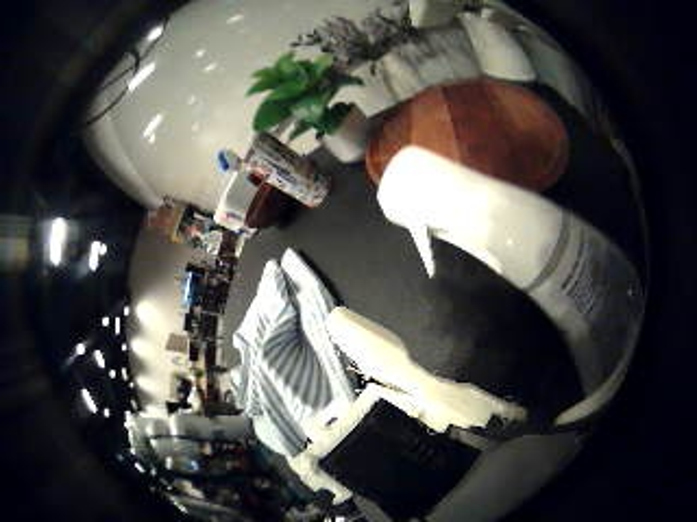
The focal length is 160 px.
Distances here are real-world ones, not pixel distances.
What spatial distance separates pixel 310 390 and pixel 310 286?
0.450 ft

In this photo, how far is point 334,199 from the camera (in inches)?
12.20

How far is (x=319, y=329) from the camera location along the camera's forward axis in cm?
18.2

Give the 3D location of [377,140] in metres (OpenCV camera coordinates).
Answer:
(0.047, -0.179, 0.216)

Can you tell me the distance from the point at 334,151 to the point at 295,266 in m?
0.218

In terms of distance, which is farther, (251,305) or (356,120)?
(251,305)

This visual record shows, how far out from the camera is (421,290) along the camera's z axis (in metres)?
0.152

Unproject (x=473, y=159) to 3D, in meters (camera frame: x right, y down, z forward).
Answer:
(0.118, -0.091, 0.114)

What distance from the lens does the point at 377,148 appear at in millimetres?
210

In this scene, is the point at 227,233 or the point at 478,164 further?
the point at 227,233

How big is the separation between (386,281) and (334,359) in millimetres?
101

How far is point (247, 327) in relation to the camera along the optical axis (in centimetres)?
41.0

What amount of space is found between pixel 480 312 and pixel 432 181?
0.370 ft

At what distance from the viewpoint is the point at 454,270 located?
0.137 metres

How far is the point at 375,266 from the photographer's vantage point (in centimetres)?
19.9

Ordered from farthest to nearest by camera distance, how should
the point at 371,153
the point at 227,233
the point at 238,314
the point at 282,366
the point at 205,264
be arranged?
the point at 205,264, the point at 227,233, the point at 238,314, the point at 371,153, the point at 282,366

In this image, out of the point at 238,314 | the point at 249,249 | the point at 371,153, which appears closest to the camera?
the point at 371,153

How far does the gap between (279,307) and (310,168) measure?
0.261 m

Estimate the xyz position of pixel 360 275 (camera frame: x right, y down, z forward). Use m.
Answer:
(0.018, 0.023, 0.210)

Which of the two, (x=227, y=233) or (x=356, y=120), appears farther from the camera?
(x=227, y=233)

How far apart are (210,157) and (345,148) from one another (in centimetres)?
100.5

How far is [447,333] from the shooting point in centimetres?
12.3

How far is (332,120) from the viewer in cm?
17.7
